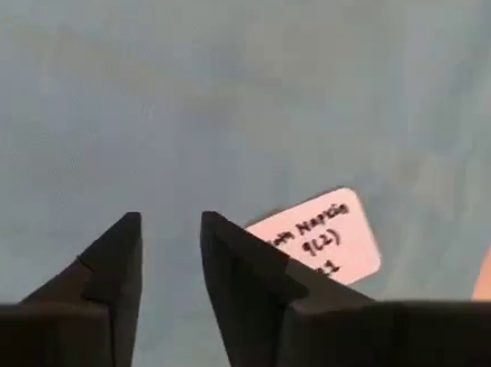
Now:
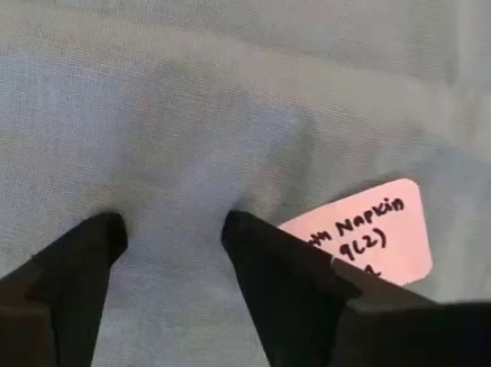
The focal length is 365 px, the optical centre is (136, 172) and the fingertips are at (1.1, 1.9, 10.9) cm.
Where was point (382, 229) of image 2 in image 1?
[334, 230]
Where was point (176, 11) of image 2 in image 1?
[205, 60]
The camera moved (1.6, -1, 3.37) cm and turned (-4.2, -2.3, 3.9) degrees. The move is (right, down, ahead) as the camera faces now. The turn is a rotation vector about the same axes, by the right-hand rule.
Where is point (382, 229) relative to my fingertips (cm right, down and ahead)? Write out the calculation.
Match in image 1: (334, 230)
Lens distortion: small
With the camera's turn undone = (334, 230) rotated by (4.2, 2.3, -3.9) degrees = (354, 190)
Shift in y = 190 - 229 = -39 px
Pixels from centre = 190 - 172 = 18 px
Depth = (focal length × move down - pixels from centre × move ahead) / shift = (365 × (-1) - 18 × 3.37) / (-39) = (-365 - 60.66) / (-39) = -425.66 / (-39) = 10.9 cm
Right of the camera = (x - centre x) × depth / focal length = (382 - 136) × 10.9 / 365 = 7.3 cm
Down from the camera = (y - centre y) × depth / focal length = (229 - 172) × 10.9 / 365 = 1.7 cm
Offset = (right, down, depth) - fingertips = (7.3, 1.7, 10.9) - (1.1, 1.9, 10.9) = (6.2, -0.2, 0.0) cm
Between the fingers? no
